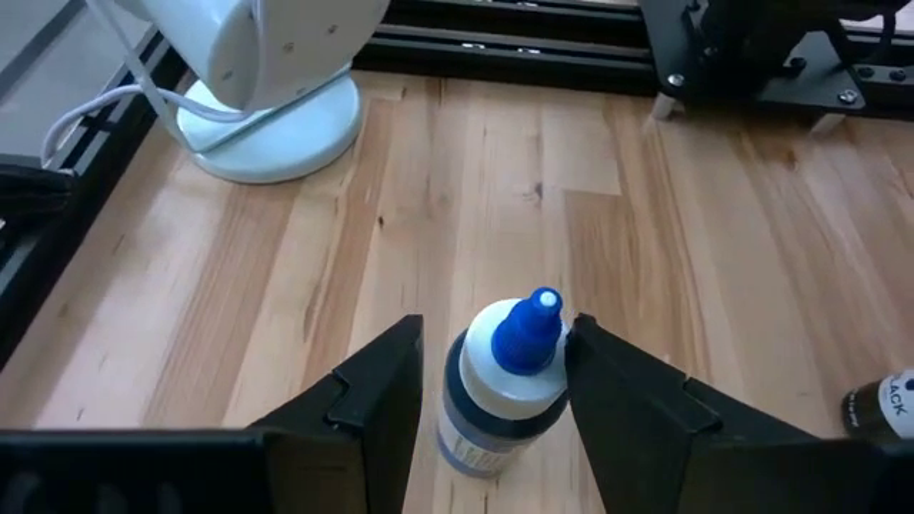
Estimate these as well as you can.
[request] I'm aiming for the black-labelled bottle at (x=884, y=407): left or right from here?
[reply] right
[request] What is the distance that the fingertips are from the food coloring bottle at (x=499, y=393)? (in cm)
[reply] 1.2
[request] The black-labelled bottle at (x=884, y=407): how far above or below the gripper axis, as the wrist camera sees it? (in cm) Positive means down.
[reply] 6.1
[request] How far past the fingertips, in the pointing direction, is the black-labelled bottle at (x=884, y=407)? (in cm)
[reply] 5.5
